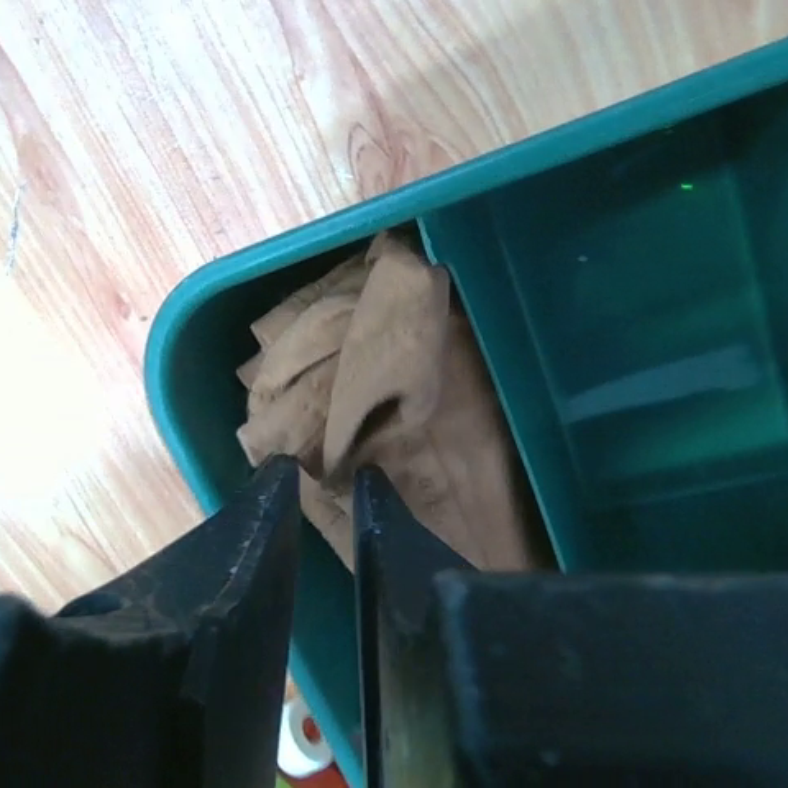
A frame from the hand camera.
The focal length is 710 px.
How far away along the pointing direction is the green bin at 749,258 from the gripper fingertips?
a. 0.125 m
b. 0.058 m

b

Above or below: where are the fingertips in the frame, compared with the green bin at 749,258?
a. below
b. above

a

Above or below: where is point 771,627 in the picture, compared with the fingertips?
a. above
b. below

b

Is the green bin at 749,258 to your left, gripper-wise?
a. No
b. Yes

a

